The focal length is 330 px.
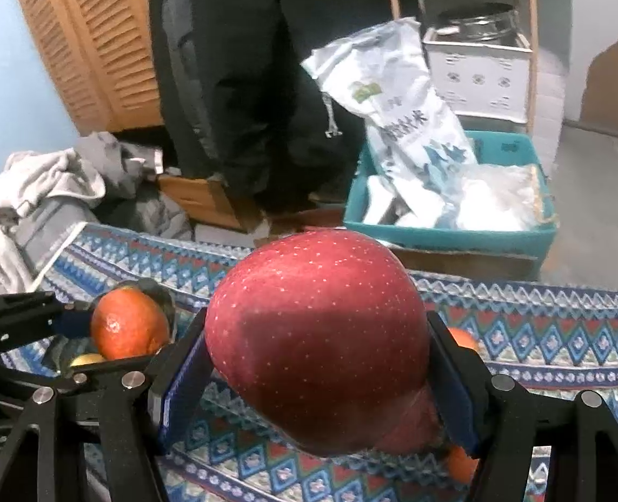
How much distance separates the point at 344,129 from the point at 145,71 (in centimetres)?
57.2

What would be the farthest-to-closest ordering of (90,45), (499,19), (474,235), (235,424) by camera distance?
(90,45), (499,19), (474,235), (235,424)

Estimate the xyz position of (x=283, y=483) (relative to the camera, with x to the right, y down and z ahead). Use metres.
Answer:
(-0.028, 0.241, 0.284)

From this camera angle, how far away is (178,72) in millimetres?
572

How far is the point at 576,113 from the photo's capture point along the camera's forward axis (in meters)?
1.055

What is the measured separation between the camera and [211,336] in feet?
0.290

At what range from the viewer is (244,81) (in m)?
0.521

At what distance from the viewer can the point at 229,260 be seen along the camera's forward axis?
49.8 centimetres

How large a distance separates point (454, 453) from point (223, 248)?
425mm

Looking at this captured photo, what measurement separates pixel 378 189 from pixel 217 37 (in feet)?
1.324

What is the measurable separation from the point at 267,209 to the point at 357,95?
0.593m

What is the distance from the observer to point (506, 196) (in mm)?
455

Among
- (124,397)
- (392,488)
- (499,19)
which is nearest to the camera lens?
(124,397)

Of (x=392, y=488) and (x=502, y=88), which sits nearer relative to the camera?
(x=392, y=488)

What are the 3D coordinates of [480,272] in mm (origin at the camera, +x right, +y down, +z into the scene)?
(281, 38, 499)

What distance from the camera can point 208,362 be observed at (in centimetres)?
9.9

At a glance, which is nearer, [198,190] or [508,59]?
[508,59]

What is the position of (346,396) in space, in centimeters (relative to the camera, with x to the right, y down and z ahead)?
(0.9, 3.6, 7.6)

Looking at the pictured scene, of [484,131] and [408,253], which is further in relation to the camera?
[484,131]

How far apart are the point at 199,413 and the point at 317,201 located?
28.38 inches

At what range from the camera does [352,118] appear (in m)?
0.554

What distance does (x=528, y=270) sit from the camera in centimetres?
46.7

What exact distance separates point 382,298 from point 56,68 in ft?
4.623
